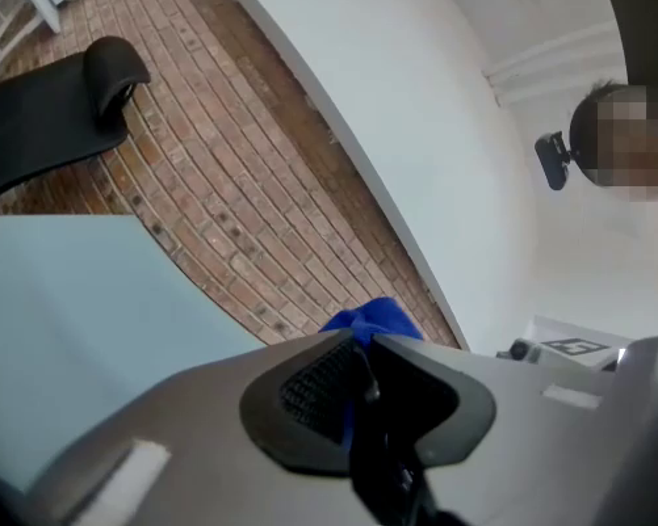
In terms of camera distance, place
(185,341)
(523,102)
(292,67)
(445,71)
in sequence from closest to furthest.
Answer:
(185,341) → (292,67) → (445,71) → (523,102)

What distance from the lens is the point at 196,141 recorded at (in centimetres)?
49.2

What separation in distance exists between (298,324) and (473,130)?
1.277 m

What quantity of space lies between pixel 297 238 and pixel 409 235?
0.422 meters

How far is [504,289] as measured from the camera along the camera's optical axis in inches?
45.71

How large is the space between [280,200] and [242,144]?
0.216m

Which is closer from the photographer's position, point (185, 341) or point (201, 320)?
point (185, 341)

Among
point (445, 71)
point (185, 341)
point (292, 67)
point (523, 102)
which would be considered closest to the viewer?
point (185, 341)

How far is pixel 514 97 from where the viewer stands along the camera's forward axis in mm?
707

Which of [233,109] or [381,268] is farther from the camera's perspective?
[381,268]

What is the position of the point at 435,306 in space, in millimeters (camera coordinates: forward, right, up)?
(1070, 617, -272)

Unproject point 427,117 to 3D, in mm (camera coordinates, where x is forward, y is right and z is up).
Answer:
(616, 390, 594)

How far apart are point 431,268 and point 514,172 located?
1.165 metres

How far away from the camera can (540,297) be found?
1.444 metres

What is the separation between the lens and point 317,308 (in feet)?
2.523

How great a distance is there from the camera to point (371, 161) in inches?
22.68

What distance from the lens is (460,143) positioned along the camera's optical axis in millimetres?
717

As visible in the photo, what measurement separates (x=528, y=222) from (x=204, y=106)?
2298 millimetres

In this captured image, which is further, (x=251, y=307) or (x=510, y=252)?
(x=510, y=252)

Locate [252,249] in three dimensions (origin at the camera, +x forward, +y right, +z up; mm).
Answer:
(635, -246, 39)

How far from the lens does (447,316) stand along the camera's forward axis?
101.8 centimetres

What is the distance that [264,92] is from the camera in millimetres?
520

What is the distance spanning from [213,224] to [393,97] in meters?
0.752
